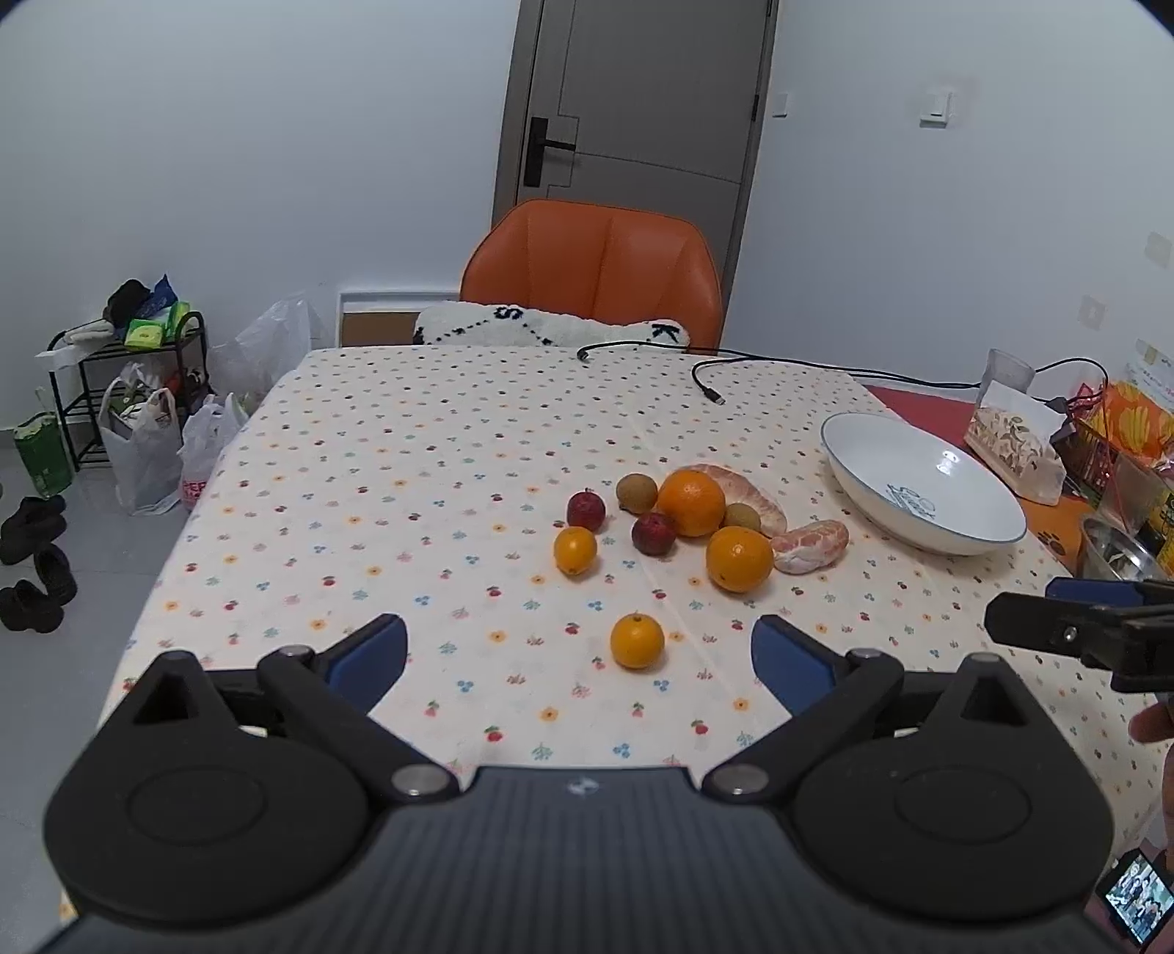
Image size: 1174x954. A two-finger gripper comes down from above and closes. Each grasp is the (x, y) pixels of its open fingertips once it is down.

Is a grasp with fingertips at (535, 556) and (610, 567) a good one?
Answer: Yes

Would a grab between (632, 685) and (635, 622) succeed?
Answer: Yes

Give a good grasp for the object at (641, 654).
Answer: [[563, 627], [706, 669]]

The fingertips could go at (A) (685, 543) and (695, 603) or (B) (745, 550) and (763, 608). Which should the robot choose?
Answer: B

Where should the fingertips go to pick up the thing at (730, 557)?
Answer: [[688, 559], [775, 591]]

